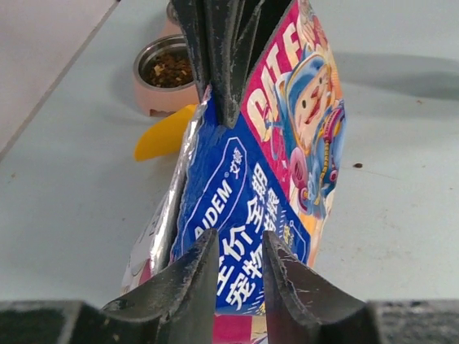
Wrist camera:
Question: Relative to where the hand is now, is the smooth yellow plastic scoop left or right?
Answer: left

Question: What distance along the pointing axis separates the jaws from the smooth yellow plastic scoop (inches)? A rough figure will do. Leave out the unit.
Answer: 11

